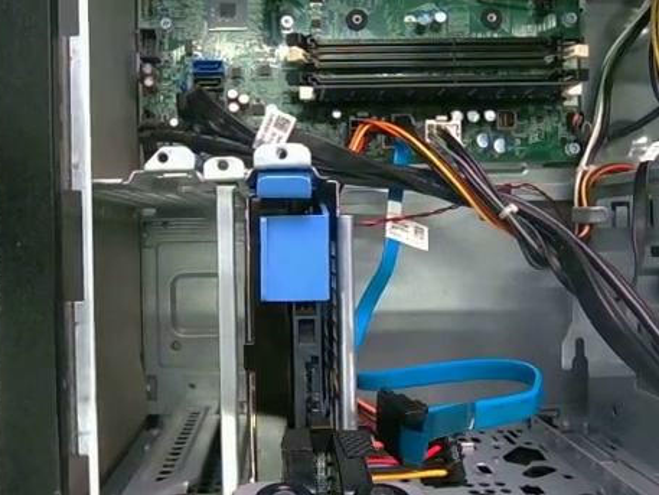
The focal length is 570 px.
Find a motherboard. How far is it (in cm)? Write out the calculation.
Pixel: (323, 2)
Edge pixels: (140, 23), (580, 23)
Apparent size = 580 - 140 = 440 px
Actual size ~ 24.6 cm
Depth = focal length * actual size / apparent size = 570 * 24.6 / 440 = 31.9 cm
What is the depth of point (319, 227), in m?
0.177
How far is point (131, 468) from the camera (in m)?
0.255
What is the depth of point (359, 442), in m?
0.153
